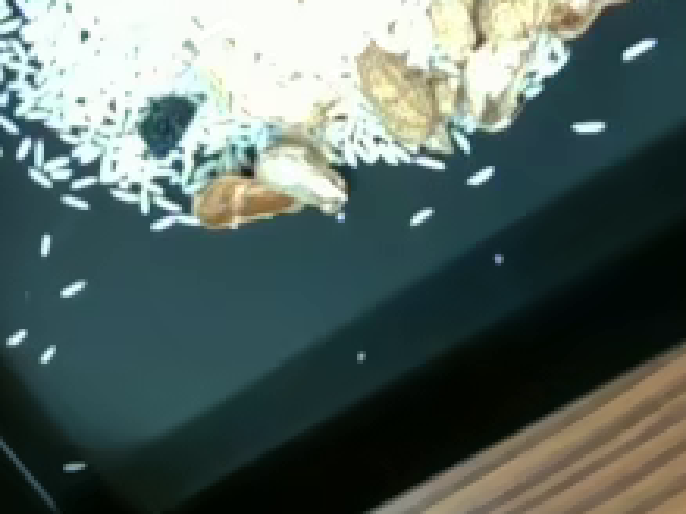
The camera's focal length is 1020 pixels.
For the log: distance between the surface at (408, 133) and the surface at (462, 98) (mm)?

14 mm

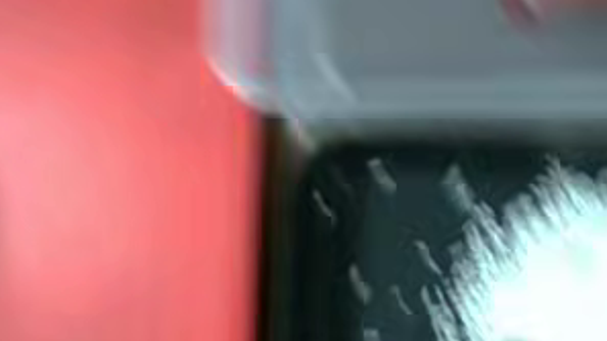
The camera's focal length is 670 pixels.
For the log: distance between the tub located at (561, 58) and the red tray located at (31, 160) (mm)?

272 mm

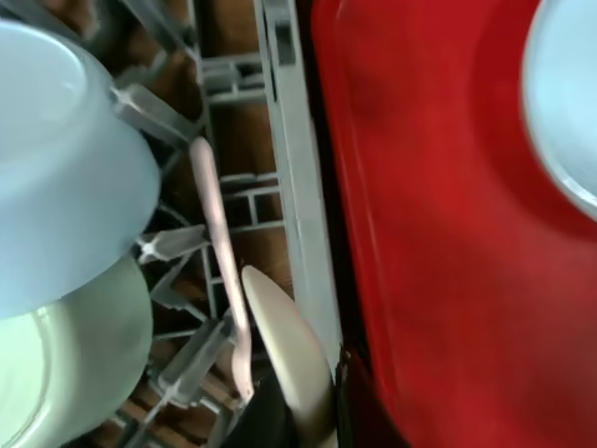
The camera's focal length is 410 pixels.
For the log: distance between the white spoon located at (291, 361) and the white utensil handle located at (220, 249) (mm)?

134 mm

